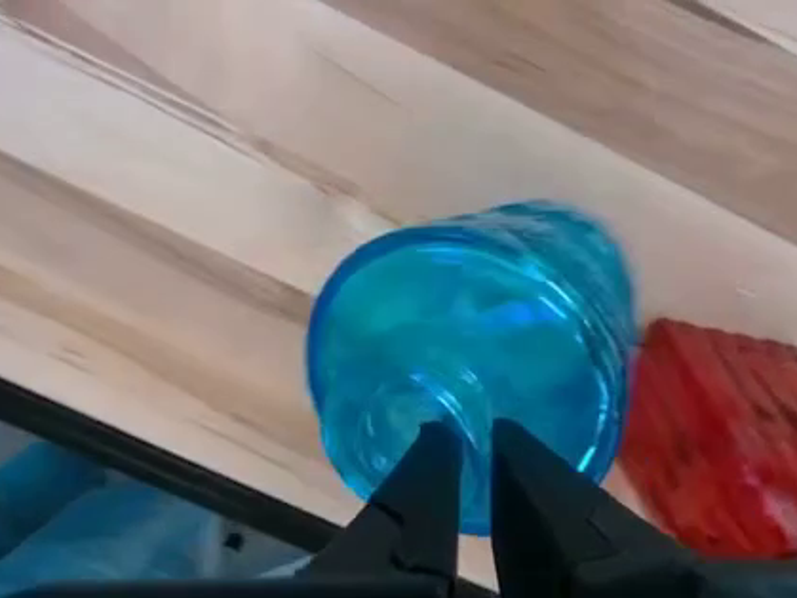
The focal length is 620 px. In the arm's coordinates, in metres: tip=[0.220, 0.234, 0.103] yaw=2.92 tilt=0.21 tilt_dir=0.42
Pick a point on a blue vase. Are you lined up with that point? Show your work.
Blue vase: pixel (478, 372)
Spot straight below the gripper: (502, 246)
Error right in the image ≈ 0.000 m
Error up in the image ≈ 0.010 m (measured in the arm's xy plane; from this camera angle, the point appears below the landing spot)
Image right, in the arm's axes = (cos(yaw), sin(yaw)) = (cos(2.92), sin(2.92)) = (-0.976, 0.220)
Image up, in the arm's axes = (-sin(yaw), cos(yaw)) = (-0.220, -0.976)
Move = error right · image right + error up · image up = 0.000 · (-0.976, 0.220) + 0.010 · (-0.220, -0.976) = (-0.002, -0.010) m
New position = tip + move = (0.220, 0.234) + (-0.002, -0.010) = (0.218, 0.224) m
Length of the move = √((-0.002)² + (-0.010)²) = 0.010 m
Lined up (within 0.02 m)? 0.010 < 0.02, so yes
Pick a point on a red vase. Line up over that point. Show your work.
Red vase: pixel (744, 448)
Spot straight below the gripper: (502, 246)
Error right in the image ≈ 0.069 m
Error up in the image ≈ -0.033 m
Image right, in the arm's axes = (cos(yaw), sin(yaw)) = (cos(2.92), sin(2.92)) = (-0.976, 0.220)
Image up, in the arm's axes = (-sin(yaw), cos(yaw)) = (-0.220, -0.976)
Move = error right · image right + error up · image up = 0.069 · (-0.976, 0.220) + (-0.033) · (-0.220, -0.976) = (-0.060, 0.047) m
New position = tip + move = (0.220, 0.234) + (-0.060, 0.047) = (0.160, 0.281) m
Length of the move = √((-0.060)² + 0.047²) = 0.076 m
Already lined up (within 0.02 m)? 0.076 ≥ 0.02, so no
